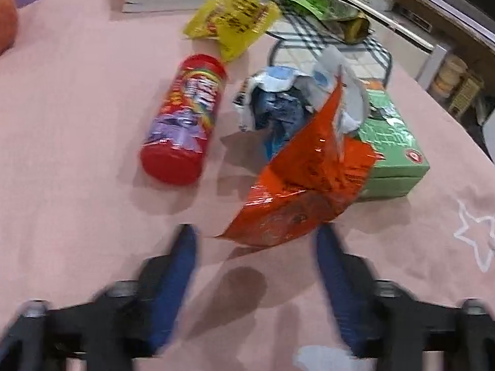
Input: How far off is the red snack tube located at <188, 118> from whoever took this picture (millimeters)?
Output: 160
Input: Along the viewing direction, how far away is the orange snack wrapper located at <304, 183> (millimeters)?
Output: 118
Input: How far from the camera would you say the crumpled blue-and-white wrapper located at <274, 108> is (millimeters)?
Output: 155
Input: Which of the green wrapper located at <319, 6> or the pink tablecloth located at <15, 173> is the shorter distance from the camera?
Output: pink tablecloth
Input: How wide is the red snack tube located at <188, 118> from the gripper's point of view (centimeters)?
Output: 3.2
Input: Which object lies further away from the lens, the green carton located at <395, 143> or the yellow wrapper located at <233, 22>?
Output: yellow wrapper
